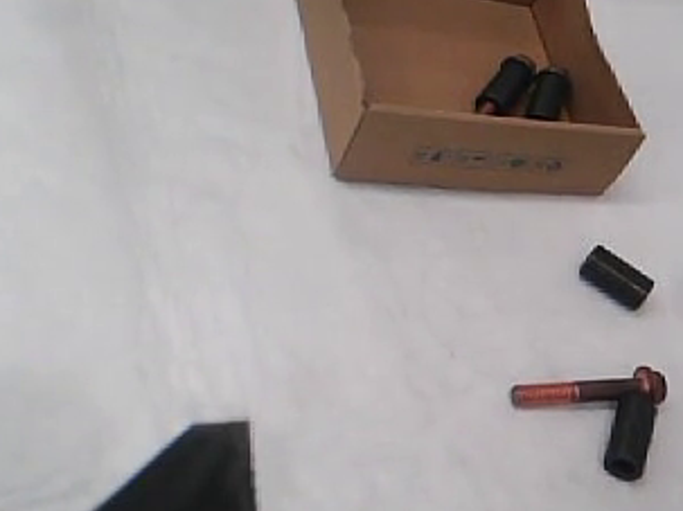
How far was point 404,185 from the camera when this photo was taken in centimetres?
55.9

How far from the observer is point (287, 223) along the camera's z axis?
525 mm

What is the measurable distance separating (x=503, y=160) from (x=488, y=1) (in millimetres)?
154

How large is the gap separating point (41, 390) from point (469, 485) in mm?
174

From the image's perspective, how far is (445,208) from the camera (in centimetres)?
55.9

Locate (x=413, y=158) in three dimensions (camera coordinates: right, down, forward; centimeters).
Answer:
(3.5, -4.7, 54.0)

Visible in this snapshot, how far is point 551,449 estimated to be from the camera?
493 mm

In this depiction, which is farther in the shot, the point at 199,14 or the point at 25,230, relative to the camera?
the point at 199,14

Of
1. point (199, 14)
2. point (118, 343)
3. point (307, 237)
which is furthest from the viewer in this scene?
point (199, 14)

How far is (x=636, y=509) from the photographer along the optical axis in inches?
19.18

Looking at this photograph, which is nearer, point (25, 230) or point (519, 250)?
point (25, 230)

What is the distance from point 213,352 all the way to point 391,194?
0.425 feet

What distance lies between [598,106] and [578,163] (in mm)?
46

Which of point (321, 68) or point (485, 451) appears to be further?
point (321, 68)

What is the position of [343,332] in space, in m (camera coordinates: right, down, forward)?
(0.001, 0.034, 0.499)

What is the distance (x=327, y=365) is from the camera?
0.49 meters

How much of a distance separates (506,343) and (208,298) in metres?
0.14

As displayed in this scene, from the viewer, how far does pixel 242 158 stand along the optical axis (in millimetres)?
539

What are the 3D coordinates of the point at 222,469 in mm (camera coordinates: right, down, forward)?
(-11, 20, 108)

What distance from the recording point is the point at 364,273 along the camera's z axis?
1.708ft

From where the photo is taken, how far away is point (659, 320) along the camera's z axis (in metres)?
0.56

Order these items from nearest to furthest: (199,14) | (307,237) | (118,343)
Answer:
(118,343), (307,237), (199,14)

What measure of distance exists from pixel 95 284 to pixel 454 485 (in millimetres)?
170
